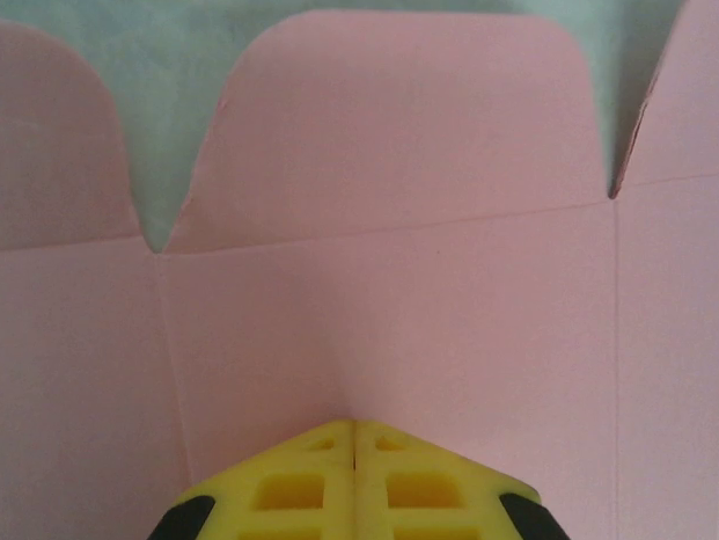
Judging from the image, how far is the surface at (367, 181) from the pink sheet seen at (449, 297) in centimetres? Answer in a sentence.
It comes to 3.1cm.
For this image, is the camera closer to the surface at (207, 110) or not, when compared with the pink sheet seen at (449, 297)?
yes
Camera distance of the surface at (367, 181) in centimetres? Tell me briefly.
Somewhere near 9.0cm.
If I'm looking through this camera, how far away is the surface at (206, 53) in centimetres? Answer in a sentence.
The depth is 7.8cm.
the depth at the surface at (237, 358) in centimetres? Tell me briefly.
Around 8.6cm.
